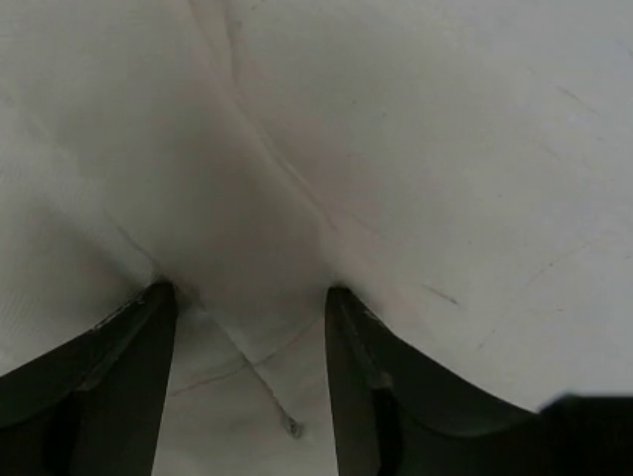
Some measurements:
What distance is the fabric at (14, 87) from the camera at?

0.119 m.

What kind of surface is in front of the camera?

A pale, creased surface, probably cloth

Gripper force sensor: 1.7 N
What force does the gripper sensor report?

1.7 N

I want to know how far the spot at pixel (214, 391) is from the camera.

0.163 m.

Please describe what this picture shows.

Two dark gripper fingers reach in from the bottom over a pale, creased surface with thin dark marks, in a dim and slightly blurry view.

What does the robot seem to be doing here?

Possibly handling or smoothing cloth

